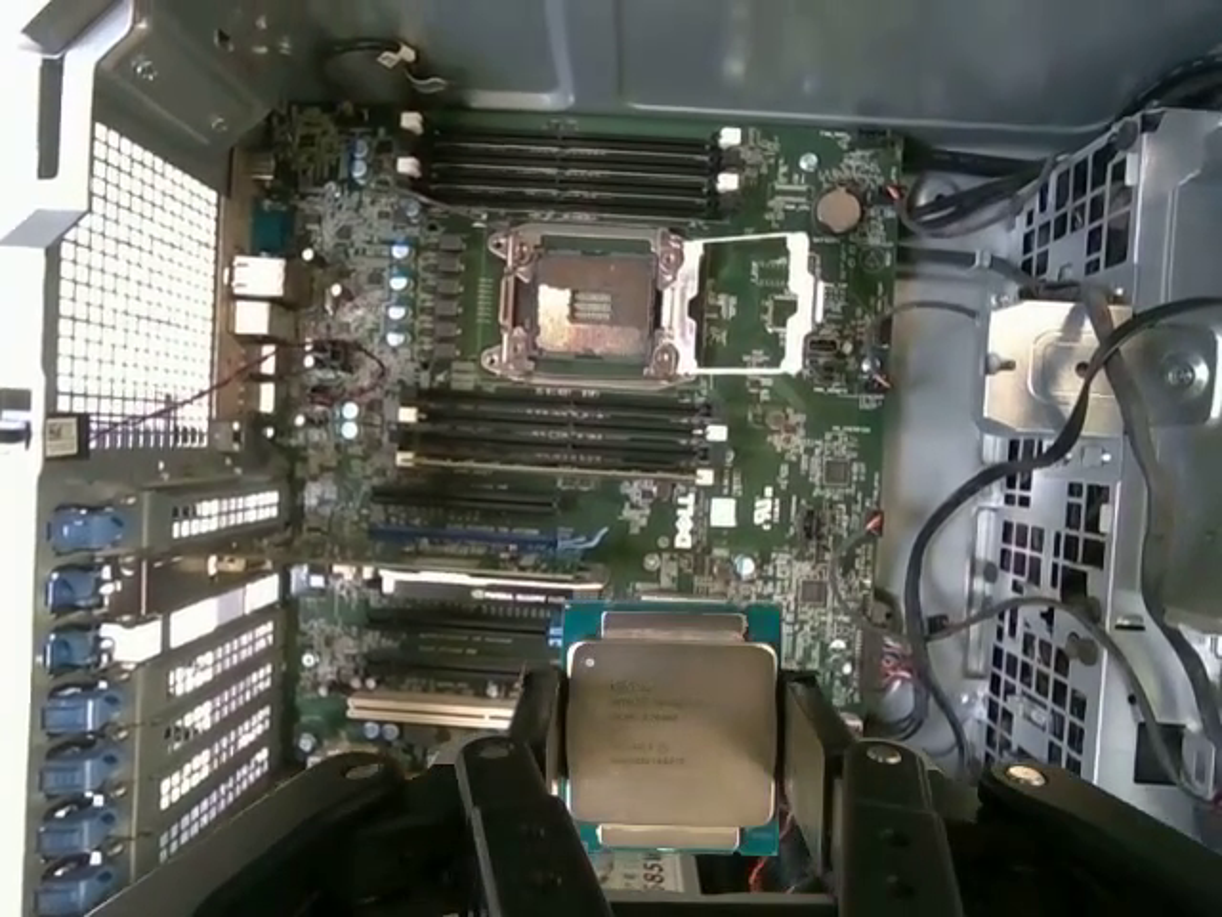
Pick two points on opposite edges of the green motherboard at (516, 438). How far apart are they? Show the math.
Actual size ≈ 28.5 cm
Opposite edges: (293, 431), (881, 450)
Size in pixels = √((881 − 293)² + (450 − 431)²) = 588 px
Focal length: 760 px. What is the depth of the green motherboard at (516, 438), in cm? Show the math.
Depth = focal length × actual size ÷ size in pixels = 760 × 28.5 ÷ 588 = 36.8 cm
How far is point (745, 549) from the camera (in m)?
0.367
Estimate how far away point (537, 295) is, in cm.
36.1
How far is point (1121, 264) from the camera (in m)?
0.289
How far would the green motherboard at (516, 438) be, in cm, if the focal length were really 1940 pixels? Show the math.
Depth = focal length × actual size ÷ size in pixels = 1940 × 28.5 ÷ 588 = 94.0 cm
